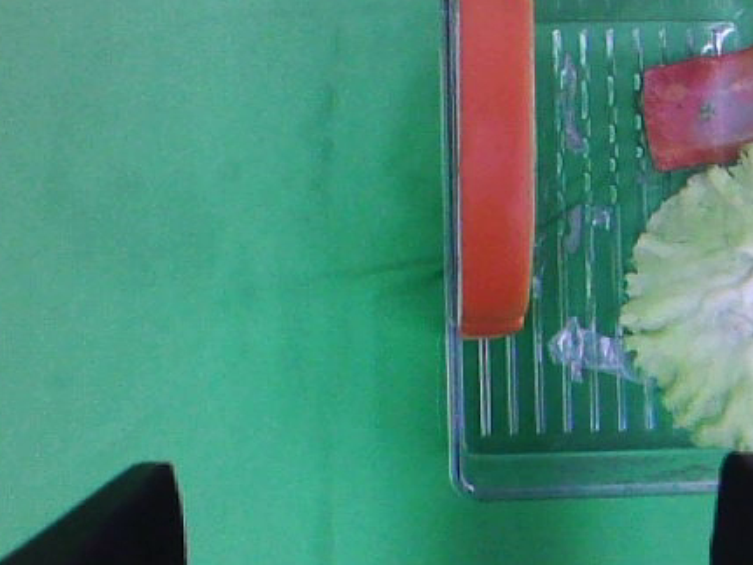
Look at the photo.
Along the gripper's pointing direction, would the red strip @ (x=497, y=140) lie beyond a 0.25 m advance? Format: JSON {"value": false}
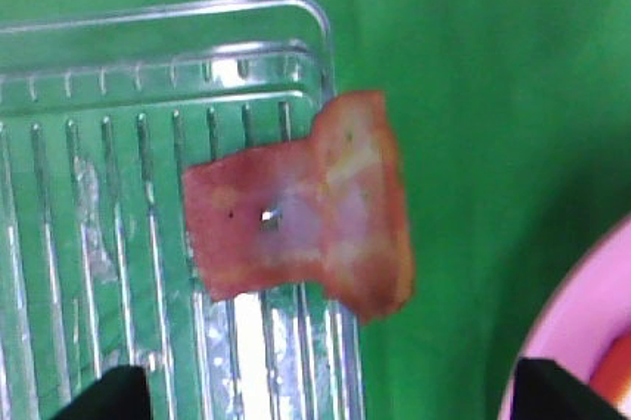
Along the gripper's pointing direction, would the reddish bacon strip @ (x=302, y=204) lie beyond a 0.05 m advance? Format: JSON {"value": true}
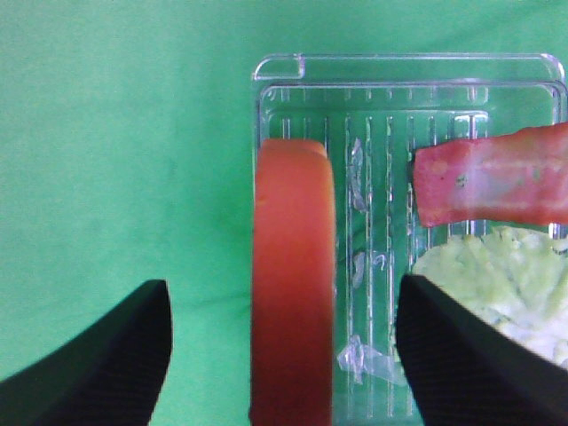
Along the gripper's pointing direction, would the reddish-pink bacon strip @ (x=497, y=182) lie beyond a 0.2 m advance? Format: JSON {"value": false}
